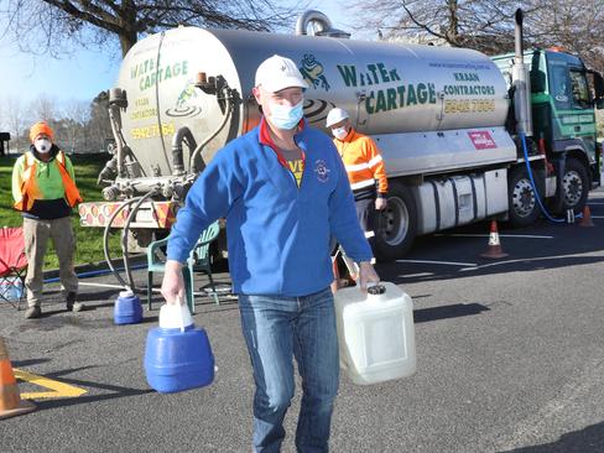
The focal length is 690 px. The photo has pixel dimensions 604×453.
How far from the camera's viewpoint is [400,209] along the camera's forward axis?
966 centimetres

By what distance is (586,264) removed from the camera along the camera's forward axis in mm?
8511

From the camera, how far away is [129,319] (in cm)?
657

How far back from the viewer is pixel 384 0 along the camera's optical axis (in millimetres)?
23128

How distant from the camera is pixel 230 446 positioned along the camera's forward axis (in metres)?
3.70

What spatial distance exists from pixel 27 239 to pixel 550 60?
9.52 meters

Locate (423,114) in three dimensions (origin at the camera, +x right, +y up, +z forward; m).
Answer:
(1.80, 1.65, 10.07)

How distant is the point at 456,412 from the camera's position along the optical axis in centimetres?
401

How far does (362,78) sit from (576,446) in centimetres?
642

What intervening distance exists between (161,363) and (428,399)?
1.98 metres

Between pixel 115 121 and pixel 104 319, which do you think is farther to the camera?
pixel 115 121

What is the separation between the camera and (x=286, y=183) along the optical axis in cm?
286

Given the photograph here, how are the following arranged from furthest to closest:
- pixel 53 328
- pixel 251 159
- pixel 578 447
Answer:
pixel 53 328 > pixel 578 447 > pixel 251 159

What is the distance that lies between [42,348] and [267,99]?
3.98 metres

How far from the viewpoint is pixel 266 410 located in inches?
113

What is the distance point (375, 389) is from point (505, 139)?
27.1 ft

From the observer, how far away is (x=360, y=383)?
10.1 ft

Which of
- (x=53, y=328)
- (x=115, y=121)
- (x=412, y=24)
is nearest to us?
(x=53, y=328)

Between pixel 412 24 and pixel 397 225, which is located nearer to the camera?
pixel 397 225

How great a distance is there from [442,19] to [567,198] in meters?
11.6

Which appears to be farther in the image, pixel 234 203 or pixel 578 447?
pixel 578 447

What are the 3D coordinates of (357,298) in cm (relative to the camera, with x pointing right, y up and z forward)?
(25, -33, 313)

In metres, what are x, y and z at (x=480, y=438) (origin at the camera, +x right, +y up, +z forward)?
(0.96, -1.14, 3.64)
